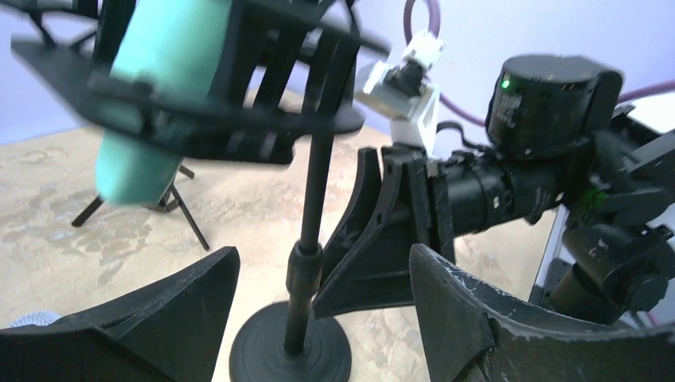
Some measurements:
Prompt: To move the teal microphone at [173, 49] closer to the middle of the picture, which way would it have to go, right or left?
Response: right

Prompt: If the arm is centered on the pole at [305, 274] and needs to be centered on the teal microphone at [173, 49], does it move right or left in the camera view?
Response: left

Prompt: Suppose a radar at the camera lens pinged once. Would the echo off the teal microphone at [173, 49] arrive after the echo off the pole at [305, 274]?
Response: no

